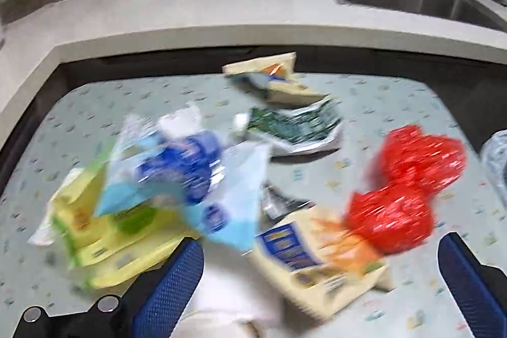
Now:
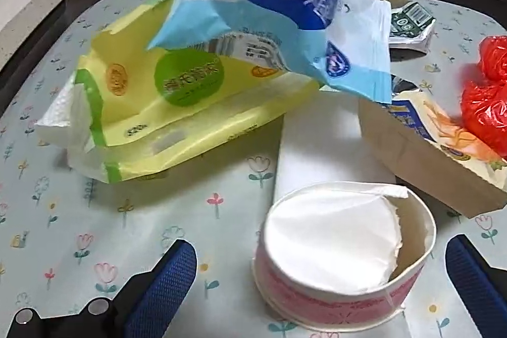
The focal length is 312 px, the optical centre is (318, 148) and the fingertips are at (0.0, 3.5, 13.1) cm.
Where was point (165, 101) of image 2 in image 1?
[118, 230]
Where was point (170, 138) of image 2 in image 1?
[125, 257]
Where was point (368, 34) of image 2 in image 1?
[246, 184]
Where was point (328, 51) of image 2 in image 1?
[207, 214]
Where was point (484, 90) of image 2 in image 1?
[371, 195]
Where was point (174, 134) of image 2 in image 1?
[128, 254]
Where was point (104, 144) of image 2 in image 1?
[80, 265]
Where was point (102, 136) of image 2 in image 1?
[78, 257]
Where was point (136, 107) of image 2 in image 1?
[98, 236]
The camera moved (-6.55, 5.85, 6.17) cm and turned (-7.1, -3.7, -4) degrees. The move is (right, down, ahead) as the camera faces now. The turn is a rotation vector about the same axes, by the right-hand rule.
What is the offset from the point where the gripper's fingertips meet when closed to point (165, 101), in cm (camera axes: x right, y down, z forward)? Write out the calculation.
Match in image 1: (118, 230)
Lens distortion: too large to triangulate
Depth by eye ≈ 17.5 cm
Right of the camera ≈ -9.4 cm
Down from the camera ≈ -2.9 cm
From the fingertips = (right, down, depth) - fingertips = (-9.4, -2.9, 17.5) - (0.0, 3.5, 13.1) = (-9.4, -6.4, 4.4) cm
Between the fingers? no
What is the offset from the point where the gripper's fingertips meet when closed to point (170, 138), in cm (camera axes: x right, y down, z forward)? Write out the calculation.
Match in image 1: (125, 257)
Lens distortion: too large to triangulate
Depth by eye ≈ 16.1 cm
Right of the camera ≈ -8.3 cm
Down from the camera ≈ -0.6 cm
From the fingertips = (right, down, depth) - fingertips = (-8.3, -0.6, 16.1) - (0.0, 3.5, 13.1) = (-8.3, -4.1, 3.0) cm
Between the fingers? no
